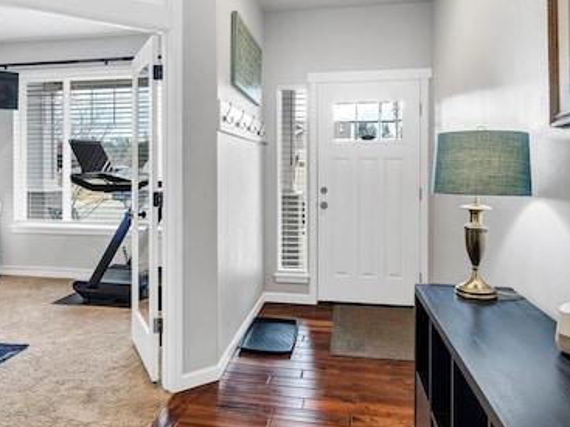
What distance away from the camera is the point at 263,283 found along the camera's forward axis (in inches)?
177

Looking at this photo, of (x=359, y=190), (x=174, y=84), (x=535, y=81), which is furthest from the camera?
(x=359, y=190)

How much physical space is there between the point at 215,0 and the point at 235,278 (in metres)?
1.81

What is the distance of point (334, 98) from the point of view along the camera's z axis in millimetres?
4305

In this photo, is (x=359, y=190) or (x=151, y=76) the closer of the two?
(x=151, y=76)

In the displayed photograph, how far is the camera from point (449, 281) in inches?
140

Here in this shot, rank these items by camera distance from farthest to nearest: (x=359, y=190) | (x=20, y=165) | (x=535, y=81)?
(x=20, y=165) → (x=359, y=190) → (x=535, y=81)

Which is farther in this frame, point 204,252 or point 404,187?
point 404,187

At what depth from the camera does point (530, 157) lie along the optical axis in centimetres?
189

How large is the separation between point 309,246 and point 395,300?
0.88m

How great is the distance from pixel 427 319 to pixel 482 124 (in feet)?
4.03

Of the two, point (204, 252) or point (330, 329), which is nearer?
point (204, 252)

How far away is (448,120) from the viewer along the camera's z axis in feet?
11.6

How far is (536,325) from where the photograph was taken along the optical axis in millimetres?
1630

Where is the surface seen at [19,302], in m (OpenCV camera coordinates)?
(-2.44, 0.81, 4.25)

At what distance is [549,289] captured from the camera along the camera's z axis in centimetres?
177

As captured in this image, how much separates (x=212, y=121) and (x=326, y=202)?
1954 mm

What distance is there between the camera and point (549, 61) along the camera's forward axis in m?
1.68

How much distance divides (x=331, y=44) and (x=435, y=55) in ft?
2.94

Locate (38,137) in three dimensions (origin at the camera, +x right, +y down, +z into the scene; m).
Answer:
(-2.83, -0.87, 5.15)

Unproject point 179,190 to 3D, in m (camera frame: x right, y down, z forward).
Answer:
(-0.58, -0.13, 2.55)

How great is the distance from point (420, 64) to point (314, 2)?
3.52ft

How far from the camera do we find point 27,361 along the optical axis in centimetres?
301
